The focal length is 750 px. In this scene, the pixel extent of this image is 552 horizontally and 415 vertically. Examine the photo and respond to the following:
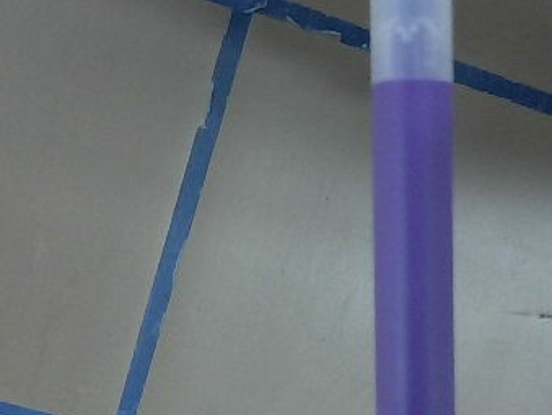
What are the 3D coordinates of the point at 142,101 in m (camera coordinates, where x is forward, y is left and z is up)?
(0.364, 0.062, 0.050)

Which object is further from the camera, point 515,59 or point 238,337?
point 238,337

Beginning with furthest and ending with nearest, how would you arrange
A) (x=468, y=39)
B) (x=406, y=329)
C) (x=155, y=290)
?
(x=155, y=290)
(x=468, y=39)
(x=406, y=329)

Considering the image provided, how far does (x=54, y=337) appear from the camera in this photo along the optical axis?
39.8 centimetres

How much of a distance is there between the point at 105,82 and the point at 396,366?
0.847 ft

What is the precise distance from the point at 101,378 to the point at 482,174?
223 millimetres

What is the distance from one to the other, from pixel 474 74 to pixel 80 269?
0.216m

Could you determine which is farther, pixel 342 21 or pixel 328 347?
pixel 328 347

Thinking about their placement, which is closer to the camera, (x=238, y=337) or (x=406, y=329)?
(x=406, y=329)

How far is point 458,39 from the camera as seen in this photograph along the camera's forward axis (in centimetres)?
34.8

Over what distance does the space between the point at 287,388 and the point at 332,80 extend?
0.163 m

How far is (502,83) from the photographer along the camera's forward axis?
1.155 feet

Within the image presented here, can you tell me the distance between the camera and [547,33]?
1.131 feet

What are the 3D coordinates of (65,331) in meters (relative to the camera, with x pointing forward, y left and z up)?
(0.397, 0.106, -0.063)

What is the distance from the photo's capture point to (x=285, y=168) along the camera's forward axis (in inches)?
14.51

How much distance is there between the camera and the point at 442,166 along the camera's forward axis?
5.61 inches

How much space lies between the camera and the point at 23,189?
37.9cm

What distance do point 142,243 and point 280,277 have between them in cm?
7.0

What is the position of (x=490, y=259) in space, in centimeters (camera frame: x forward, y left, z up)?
(37.5, -10.9, -2.7)

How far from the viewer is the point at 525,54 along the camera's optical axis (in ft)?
1.141

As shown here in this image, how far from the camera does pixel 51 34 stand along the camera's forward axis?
0.359m

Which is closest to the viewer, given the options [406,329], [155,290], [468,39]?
[406,329]
